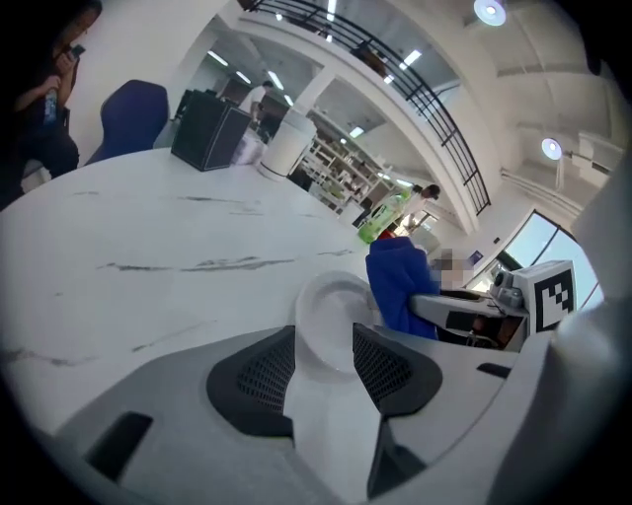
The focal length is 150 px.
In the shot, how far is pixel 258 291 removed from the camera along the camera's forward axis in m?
0.131

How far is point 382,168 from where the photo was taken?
2691 millimetres

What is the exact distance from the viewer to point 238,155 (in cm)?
27.5

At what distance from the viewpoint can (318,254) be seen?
0.248 m

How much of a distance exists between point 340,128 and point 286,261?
3.205 meters

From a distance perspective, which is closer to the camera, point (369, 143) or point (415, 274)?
point (415, 274)

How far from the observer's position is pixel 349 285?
0.210m

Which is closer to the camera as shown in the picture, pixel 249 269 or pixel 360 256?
pixel 249 269

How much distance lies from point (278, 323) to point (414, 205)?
2538mm

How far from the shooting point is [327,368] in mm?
109

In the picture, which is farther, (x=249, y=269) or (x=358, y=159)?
(x=358, y=159)

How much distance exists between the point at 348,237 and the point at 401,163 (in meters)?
4.653

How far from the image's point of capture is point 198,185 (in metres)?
0.169

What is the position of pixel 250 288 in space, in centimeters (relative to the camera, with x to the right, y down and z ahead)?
(-6.5, 3.4, 12.8)

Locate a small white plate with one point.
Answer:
(331, 316)

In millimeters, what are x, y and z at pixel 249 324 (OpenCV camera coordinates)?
(-57, 57, 105)

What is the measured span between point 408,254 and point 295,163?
35.8 centimetres

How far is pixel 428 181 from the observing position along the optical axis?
3255 millimetres

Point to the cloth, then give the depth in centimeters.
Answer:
[401, 282], 17.6 centimeters
